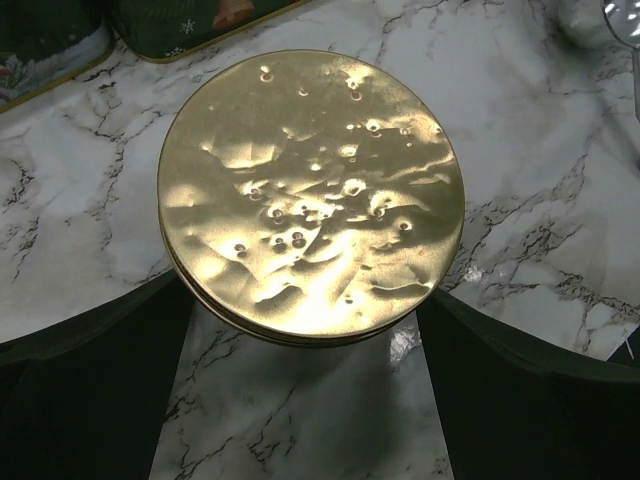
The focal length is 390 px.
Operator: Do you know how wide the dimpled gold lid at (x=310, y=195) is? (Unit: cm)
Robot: 7.9 centimetres
